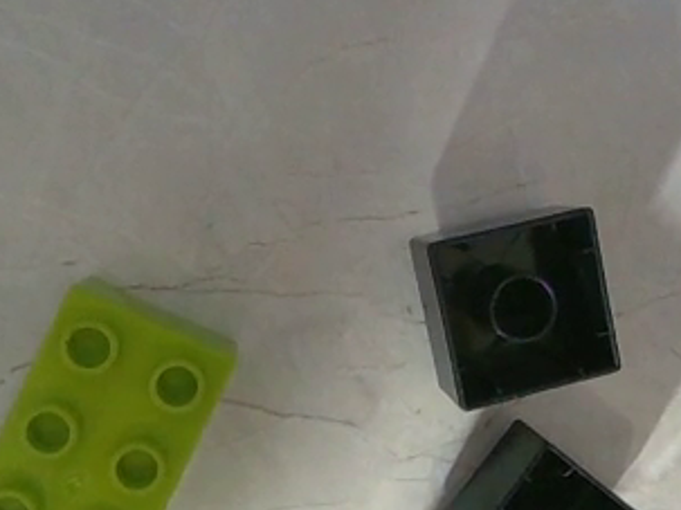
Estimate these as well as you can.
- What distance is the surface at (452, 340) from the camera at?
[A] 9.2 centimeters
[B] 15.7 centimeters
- [B]
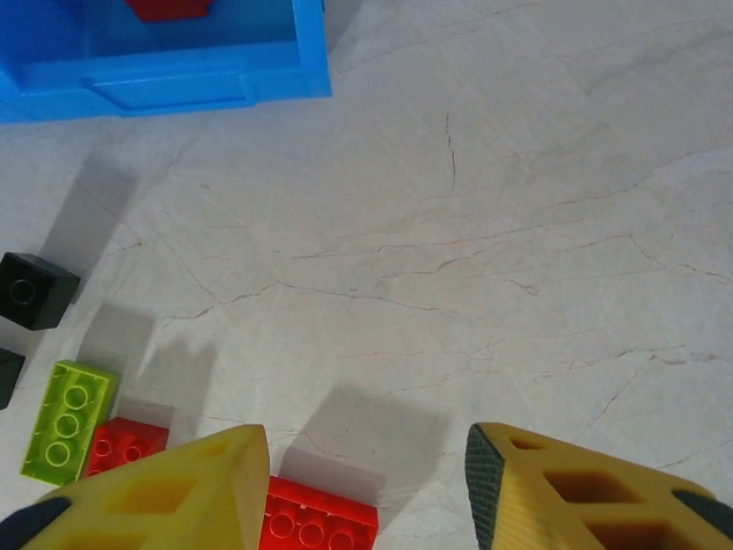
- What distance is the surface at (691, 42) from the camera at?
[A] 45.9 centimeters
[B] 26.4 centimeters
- [B]
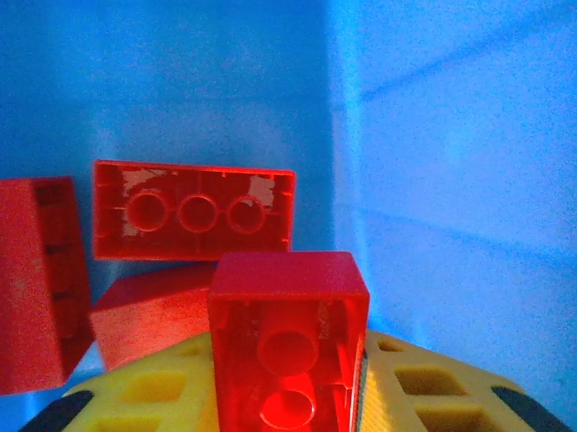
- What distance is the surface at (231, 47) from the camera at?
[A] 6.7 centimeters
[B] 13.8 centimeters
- [B]
